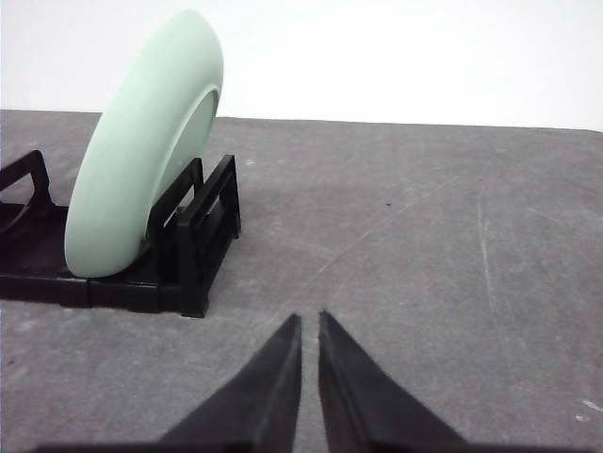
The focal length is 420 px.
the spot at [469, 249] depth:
38.4 cm
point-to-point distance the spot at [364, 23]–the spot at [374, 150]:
20.0 cm
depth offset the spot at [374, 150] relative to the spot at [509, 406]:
34.5 cm
